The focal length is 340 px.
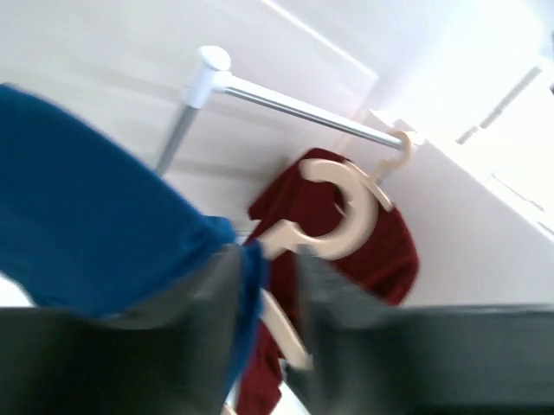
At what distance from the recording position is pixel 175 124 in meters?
0.376

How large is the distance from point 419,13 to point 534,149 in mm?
1012

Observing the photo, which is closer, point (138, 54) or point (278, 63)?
point (138, 54)

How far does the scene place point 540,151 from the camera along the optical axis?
142.1cm

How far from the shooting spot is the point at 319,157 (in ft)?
2.676

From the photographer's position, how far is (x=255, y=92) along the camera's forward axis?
0.395 m

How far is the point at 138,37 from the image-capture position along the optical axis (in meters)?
0.517

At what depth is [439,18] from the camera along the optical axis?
84.3 cm

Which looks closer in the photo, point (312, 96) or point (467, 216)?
point (467, 216)

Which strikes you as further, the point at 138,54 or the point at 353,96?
the point at 353,96

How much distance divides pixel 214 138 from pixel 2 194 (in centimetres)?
53.0

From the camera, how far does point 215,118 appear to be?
2.297 ft

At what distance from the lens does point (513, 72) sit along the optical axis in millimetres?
1228

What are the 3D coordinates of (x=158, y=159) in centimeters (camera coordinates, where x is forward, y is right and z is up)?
(39.9, -14.3, 6.3)

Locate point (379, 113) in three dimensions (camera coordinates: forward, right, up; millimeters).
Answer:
(921, 273, 269)

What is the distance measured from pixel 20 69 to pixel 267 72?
41.2cm

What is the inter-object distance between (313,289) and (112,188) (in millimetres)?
191
